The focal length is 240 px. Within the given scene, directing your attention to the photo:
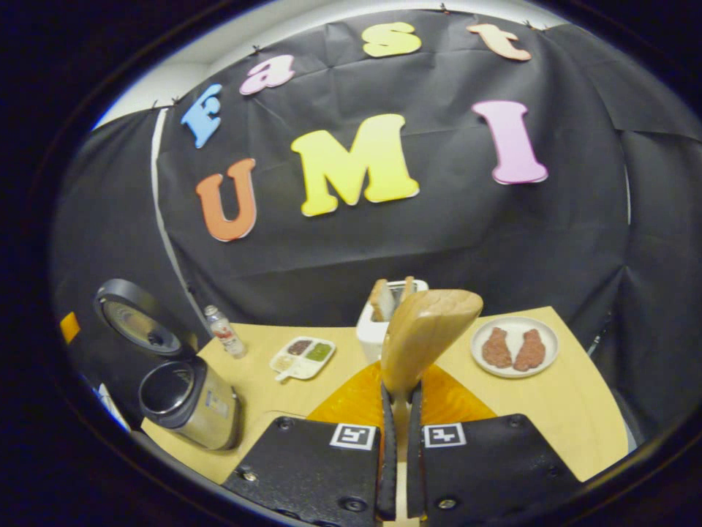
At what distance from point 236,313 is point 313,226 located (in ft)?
1.934

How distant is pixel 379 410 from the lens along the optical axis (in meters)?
0.083

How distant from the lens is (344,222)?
694 mm

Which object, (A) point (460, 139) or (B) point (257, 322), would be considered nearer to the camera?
(A) point (460, 139)

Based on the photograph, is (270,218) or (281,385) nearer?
(281,385)

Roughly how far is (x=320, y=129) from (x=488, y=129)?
50.6 centimetres

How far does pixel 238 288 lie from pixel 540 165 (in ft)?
3.837

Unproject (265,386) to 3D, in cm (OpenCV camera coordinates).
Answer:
(-23.9, 35.1, 50.5)

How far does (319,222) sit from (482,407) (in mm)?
696

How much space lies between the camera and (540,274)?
0.548m

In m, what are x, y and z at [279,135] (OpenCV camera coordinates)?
(-0.268, -0.490, 0.667)

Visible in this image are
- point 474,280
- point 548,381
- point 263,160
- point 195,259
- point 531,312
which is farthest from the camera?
point 195,259

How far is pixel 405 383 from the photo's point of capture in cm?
9.4

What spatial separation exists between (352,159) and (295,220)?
280 millimetres

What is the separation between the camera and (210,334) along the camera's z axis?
95.1 cm

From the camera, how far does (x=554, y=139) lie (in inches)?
15.54

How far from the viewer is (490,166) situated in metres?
0.511

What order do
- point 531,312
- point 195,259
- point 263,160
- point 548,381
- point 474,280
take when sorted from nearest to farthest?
1. point 548,381
2. point 531,312
3. point 474,280
4. point 263,160
5. point 195,259

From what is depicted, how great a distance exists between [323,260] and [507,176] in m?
0.622

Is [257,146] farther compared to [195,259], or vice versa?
[195,259]

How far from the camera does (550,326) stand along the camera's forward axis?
401 millimetres

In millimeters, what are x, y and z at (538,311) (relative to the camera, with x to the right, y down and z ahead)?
(504, 150, 478)

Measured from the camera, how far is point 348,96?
0.569 meters
